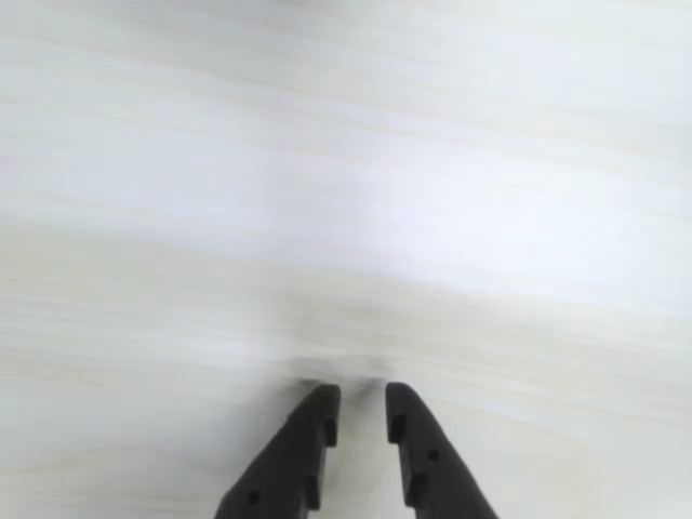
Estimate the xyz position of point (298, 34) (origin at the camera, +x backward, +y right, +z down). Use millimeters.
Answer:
(-122, -5, -81)

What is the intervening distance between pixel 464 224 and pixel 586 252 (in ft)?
0.139

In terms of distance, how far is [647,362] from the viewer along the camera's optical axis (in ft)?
0.418

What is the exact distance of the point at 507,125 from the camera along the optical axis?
0.125 m

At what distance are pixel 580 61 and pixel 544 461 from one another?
0.135m

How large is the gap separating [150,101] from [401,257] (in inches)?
3.76

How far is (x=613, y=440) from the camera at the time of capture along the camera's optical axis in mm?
128

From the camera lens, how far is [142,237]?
121 millimetres

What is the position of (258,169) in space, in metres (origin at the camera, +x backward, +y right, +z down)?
(-0.122, -0.019, -0.037)

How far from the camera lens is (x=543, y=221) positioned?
0.126 meters

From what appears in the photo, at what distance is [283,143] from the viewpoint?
12.2 cm

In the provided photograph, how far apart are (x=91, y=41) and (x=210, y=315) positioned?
0.096 m

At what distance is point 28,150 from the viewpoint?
0.120 metres

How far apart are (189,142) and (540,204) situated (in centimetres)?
11.7

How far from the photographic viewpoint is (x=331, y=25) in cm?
12.2

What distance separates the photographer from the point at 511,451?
0.127 m

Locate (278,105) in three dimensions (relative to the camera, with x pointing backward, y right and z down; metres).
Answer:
(-0.122, -0.012, -0.058)

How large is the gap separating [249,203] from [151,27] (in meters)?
0.064
